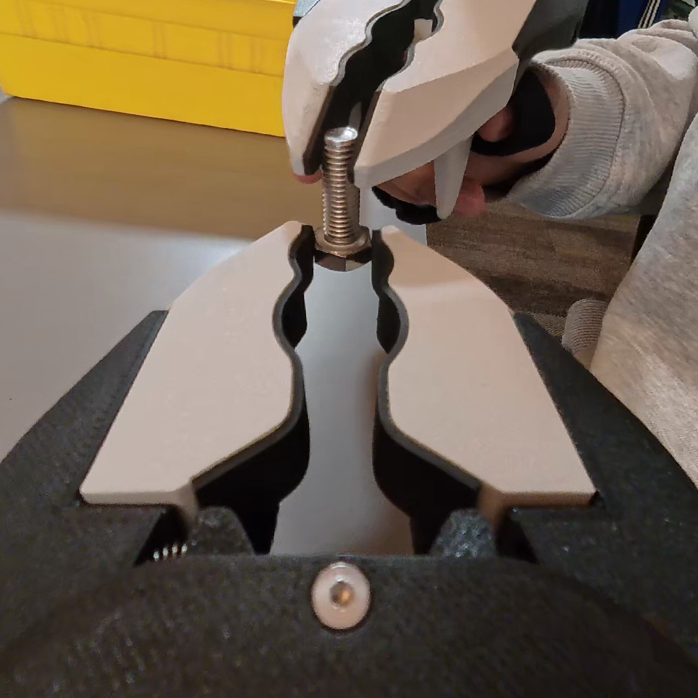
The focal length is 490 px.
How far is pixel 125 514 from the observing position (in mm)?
67

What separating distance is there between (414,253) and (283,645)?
7.8 centimetres

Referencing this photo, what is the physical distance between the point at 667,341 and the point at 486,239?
4.779ft

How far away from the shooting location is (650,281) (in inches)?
9.13

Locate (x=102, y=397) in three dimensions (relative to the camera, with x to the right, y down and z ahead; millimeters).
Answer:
(-38, 6, 80)

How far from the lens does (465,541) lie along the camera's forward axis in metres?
0.063

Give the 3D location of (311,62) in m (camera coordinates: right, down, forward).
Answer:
(-0.010, -0.077, 0.119)

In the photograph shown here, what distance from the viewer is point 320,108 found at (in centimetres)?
11.3

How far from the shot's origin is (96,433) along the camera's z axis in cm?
7.5

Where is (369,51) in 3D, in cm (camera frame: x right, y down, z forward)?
(0.6, -8.6, 12.7)

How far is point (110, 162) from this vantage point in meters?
0.321

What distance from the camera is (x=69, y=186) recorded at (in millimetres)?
298

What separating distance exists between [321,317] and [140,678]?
8.16 inches

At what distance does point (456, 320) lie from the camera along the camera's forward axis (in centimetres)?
9.2

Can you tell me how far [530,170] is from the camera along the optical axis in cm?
24.2

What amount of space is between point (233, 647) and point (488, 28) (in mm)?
146
